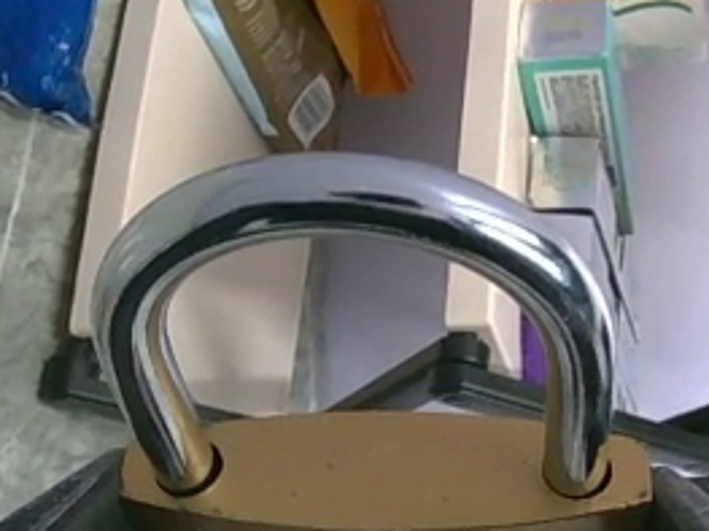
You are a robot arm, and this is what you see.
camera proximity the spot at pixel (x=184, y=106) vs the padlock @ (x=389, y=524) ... The padlock @ (x=389, y=524).
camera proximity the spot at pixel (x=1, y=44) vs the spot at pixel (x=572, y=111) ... The spot at pixel (x=1, y=44).
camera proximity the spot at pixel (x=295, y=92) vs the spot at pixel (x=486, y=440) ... The spot at pixel (x=486, y=440).
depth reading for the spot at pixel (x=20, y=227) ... 53.7cm.
